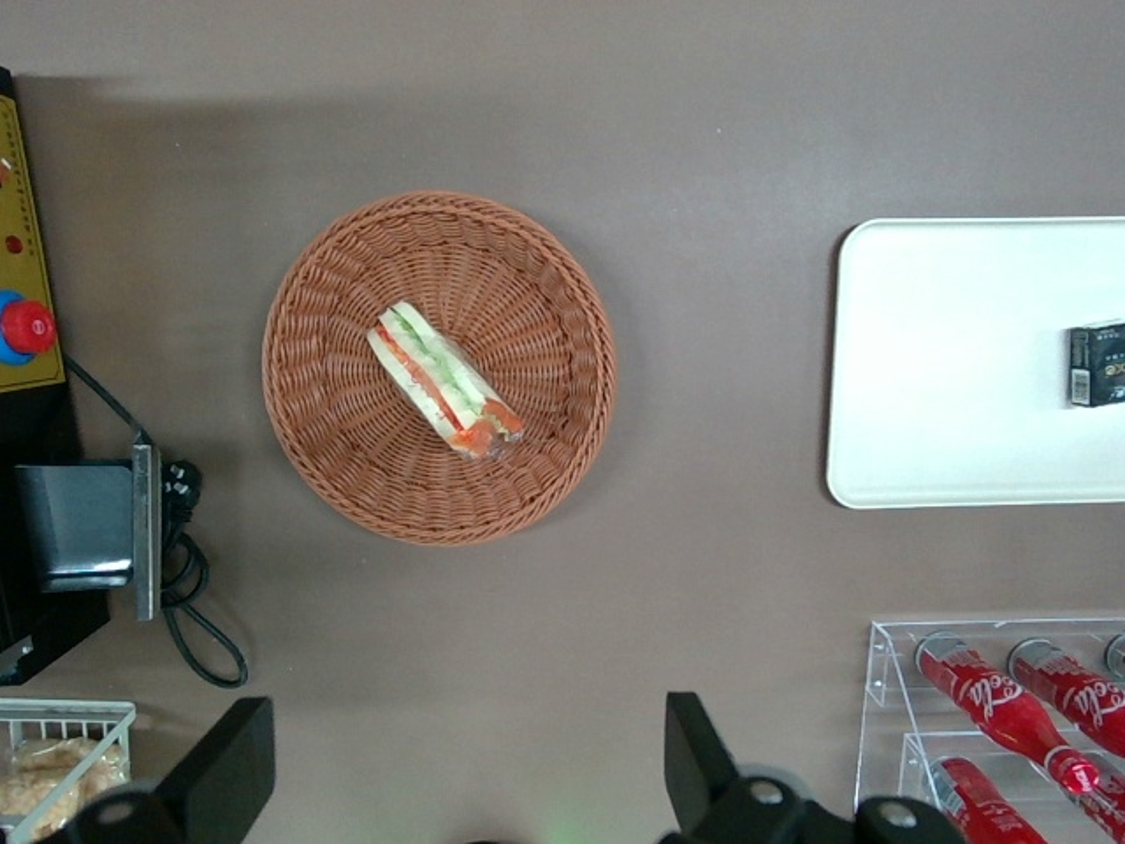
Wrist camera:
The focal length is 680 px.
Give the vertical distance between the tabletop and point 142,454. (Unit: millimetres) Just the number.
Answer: 70
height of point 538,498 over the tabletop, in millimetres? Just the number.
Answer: 51
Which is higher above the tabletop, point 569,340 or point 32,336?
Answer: point 32,336
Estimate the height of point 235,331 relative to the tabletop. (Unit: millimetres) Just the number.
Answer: 0
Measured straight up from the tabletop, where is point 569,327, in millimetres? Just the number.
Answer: 23
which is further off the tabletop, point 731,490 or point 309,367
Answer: point 309,367
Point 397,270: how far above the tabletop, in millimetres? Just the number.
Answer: 15
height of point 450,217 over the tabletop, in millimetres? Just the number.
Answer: 47
